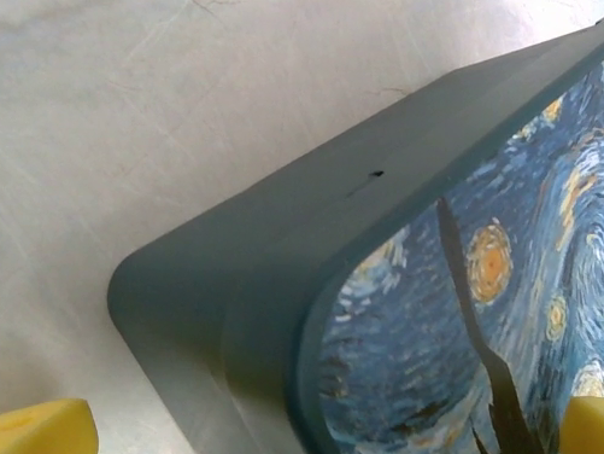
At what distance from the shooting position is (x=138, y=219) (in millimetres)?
114

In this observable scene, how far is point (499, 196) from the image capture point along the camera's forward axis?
76 mm

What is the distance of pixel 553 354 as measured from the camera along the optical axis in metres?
0.089

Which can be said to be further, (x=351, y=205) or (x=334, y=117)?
(x=334, y=117)

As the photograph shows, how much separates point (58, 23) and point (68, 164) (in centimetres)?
3.0

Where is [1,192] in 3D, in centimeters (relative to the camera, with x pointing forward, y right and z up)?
(9.7, -6.0, 0.7)

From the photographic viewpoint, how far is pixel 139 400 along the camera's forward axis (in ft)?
0.370

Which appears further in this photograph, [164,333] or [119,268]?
[119,268]

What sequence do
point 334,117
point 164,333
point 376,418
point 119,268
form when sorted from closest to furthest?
1. point 376,418
2. point 164,333
3. point 119,268
4. point 334,117

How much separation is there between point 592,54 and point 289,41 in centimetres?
8.1

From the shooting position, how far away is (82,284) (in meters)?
0.106

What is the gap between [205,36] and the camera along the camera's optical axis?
0.126 metres

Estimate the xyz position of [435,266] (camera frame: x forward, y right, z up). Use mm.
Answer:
(66, 19, -6)

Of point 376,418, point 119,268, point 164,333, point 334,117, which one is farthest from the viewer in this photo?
point 334,117

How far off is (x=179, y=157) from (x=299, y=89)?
46 mm

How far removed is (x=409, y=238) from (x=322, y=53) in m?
0.105

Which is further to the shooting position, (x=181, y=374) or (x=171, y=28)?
(x=171, y=28)

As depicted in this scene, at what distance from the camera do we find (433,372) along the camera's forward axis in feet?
0.215

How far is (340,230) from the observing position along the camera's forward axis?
6.3cm

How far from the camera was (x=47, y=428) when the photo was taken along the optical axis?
0.079 m

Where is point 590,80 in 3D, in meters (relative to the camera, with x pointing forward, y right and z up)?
(0.098, 0.061, 0.031)
